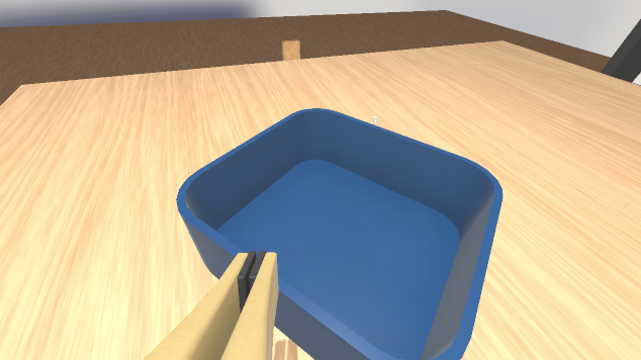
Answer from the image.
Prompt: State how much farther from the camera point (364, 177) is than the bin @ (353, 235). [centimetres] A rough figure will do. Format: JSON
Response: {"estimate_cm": 6}

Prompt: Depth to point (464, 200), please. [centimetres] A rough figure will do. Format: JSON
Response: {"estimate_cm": 23}

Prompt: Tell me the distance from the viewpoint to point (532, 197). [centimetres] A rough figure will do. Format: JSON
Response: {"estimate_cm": 29}

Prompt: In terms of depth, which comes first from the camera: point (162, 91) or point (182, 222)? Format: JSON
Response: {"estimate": "point (182, 222)"}

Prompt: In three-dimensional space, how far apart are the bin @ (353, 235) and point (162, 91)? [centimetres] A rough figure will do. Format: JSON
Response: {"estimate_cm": 41}

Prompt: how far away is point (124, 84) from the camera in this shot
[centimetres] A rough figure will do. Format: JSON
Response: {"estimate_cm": 45}

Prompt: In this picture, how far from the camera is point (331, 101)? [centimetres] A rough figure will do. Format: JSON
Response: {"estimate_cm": 44}

